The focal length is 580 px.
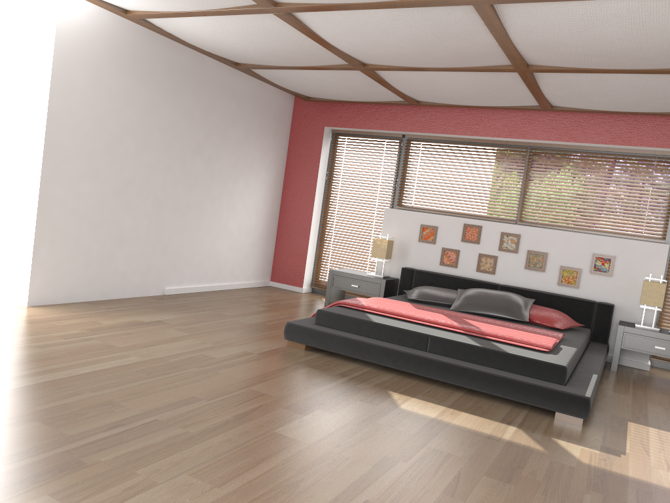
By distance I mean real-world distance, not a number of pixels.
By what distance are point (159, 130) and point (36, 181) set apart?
1.33 metres

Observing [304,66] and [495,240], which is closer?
[304,66]

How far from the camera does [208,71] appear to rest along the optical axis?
19.6ft

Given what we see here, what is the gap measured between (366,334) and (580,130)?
129 inches

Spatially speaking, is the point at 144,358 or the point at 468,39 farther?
the point at 468,39

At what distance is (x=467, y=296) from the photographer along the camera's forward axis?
18.1 feet

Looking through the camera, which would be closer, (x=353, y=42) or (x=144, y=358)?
(x=144, y=358)

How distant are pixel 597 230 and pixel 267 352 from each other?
3740 mm

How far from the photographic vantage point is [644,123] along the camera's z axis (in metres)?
5.59

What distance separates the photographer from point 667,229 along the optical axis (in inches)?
224

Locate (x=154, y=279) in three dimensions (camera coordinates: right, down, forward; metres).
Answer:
(-1.79, 0.28, 5.75)

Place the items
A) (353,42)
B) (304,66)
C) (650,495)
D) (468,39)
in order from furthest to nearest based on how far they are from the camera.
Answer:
(304,66), (353,42), (468,39), (650,495)

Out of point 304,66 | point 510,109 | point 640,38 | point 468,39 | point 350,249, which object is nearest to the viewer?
point 640,38

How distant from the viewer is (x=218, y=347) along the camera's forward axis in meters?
4.16

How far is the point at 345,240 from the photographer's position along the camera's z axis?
7.28 meters

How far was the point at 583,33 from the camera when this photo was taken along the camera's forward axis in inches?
136

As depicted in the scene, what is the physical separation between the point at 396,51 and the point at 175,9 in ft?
5.37

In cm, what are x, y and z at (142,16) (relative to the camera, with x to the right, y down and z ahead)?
(-149, -182, 449)

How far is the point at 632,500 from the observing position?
2.55 m

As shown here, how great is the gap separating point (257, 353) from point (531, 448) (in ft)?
6.39

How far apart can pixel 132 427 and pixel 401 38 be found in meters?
3.01

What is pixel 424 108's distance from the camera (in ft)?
21.7

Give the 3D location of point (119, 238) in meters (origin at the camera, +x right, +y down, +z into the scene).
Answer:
(-1.96, -0.12, 5.29)
